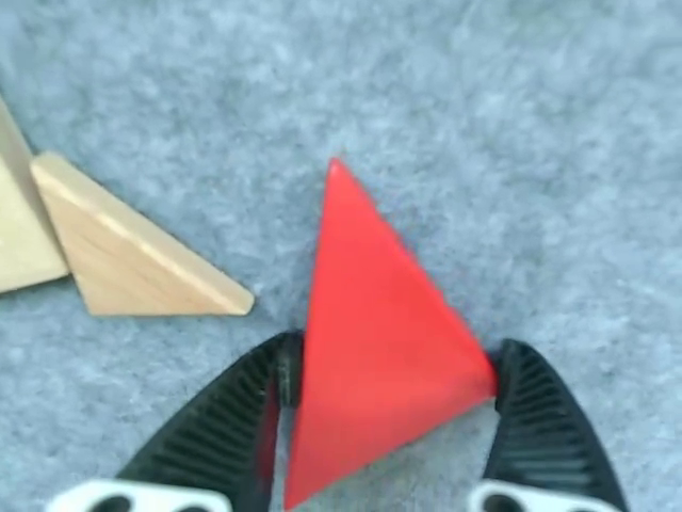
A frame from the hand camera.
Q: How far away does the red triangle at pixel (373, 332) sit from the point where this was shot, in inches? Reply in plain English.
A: 4.1 inches, roughly.
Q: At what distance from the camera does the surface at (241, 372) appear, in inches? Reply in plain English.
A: It's 4.0 inches away.
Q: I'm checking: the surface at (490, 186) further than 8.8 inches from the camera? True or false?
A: false
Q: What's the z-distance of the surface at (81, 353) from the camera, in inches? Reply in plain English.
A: Close to 4.7 inches.
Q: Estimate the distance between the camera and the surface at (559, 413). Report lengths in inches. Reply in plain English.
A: 3.6 inches.
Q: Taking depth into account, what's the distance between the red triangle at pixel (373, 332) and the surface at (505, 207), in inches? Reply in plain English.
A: Approximately 1.5 inches.
